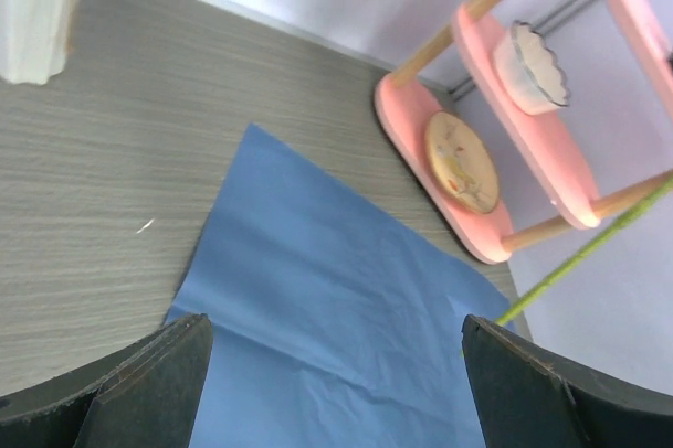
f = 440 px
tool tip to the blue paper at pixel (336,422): 0.378 m
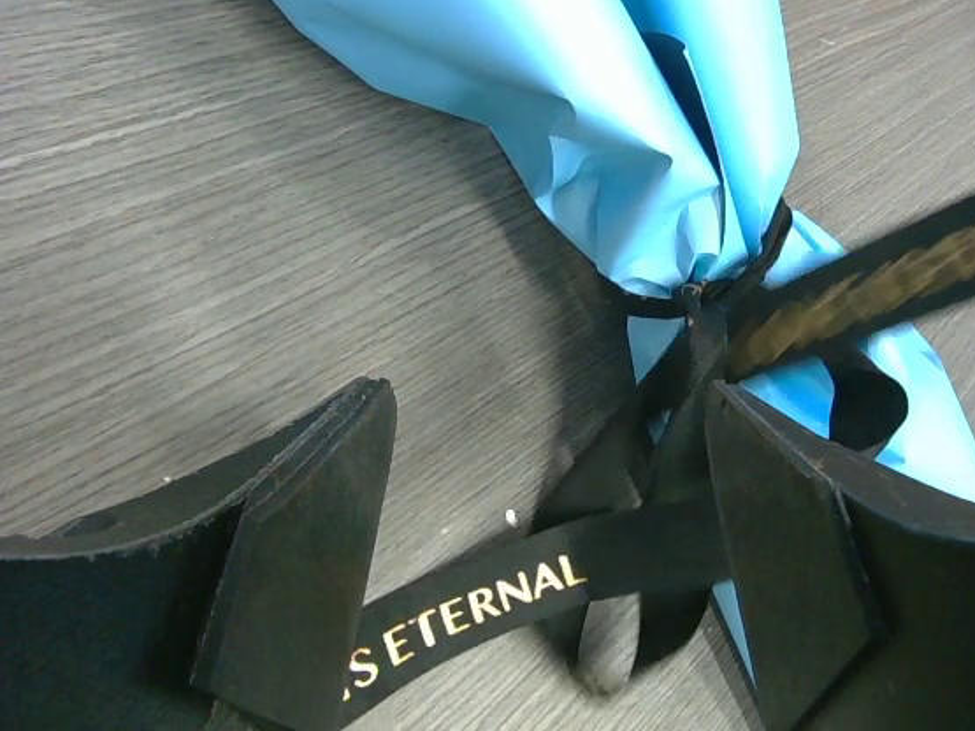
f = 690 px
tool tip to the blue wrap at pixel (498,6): 0.082 m
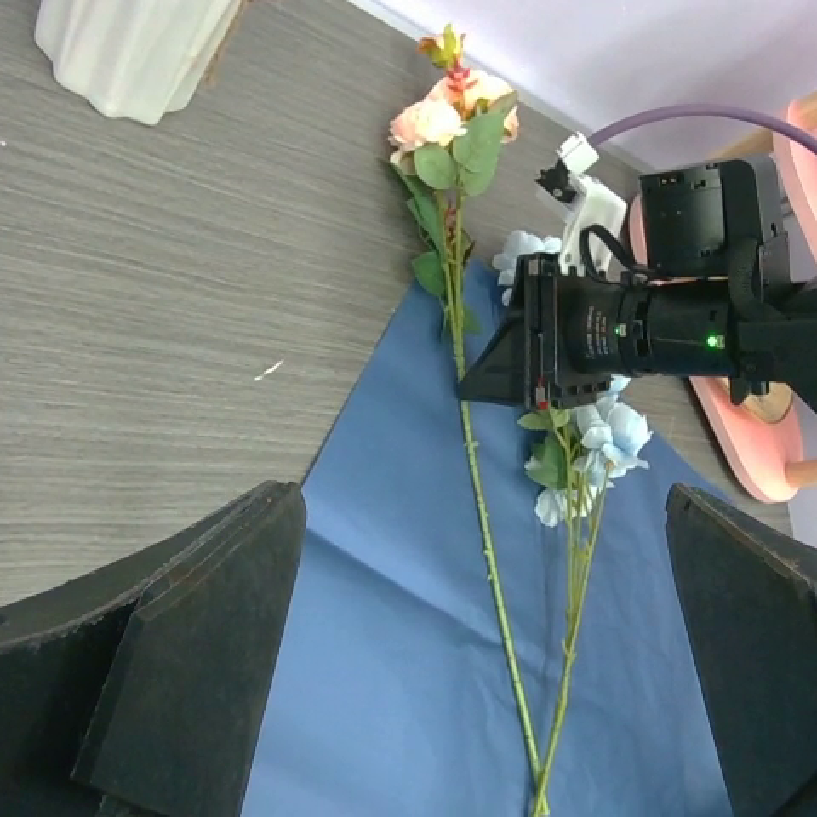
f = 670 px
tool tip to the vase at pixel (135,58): 0.334 m
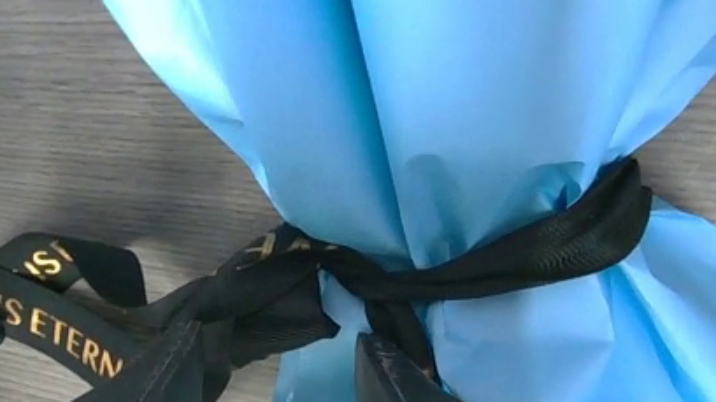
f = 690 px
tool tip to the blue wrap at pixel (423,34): 0.072 m
